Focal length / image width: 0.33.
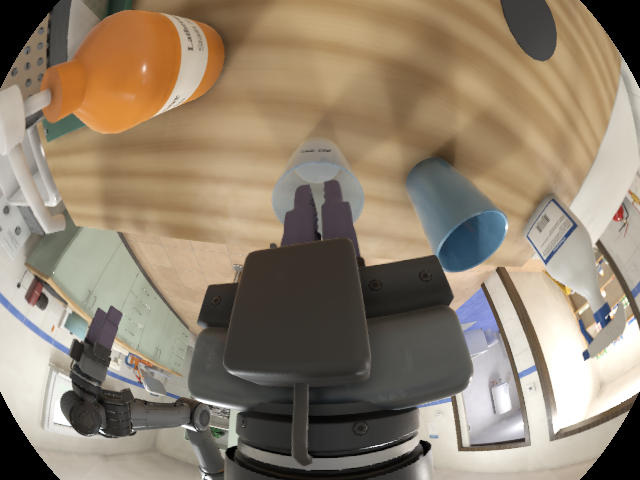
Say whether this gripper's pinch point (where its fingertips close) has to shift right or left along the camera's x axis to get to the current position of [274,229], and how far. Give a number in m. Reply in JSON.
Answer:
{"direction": "left", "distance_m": 0.058}

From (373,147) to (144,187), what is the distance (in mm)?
284

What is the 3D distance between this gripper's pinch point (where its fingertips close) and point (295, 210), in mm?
37

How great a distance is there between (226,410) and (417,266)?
366.0cm

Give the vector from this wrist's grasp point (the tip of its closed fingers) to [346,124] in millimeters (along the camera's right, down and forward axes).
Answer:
(24, -76, 20)

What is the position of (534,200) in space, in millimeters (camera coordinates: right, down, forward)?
(358, -66, 222)

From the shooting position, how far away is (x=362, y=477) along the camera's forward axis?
0.03 m

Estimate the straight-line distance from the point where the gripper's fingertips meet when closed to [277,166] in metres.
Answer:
0.08

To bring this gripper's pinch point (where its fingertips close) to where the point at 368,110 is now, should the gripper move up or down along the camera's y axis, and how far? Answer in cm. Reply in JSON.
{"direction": "up", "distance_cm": 8.7}

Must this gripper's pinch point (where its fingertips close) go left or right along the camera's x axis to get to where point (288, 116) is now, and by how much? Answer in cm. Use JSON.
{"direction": "left", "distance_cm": 2.9}

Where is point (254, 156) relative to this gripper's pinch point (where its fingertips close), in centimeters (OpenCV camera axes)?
(-6.6, -5.3, 4.1)

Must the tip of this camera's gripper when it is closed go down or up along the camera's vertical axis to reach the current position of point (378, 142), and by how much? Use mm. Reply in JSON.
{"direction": "up", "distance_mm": 64}

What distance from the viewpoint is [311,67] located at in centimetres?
13.8

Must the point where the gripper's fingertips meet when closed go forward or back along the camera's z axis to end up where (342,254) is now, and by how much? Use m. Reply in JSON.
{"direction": "back", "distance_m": 0.103}

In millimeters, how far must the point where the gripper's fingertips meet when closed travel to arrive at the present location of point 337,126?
79

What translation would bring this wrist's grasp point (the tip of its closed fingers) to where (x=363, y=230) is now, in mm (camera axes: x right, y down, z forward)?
(55, 19, 114)

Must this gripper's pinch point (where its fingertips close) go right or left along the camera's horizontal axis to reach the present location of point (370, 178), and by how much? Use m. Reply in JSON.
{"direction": "right", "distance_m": 0.053}

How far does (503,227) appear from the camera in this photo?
13.6 cm

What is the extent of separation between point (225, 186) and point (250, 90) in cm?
10.9

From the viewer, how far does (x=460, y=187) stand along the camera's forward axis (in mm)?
146
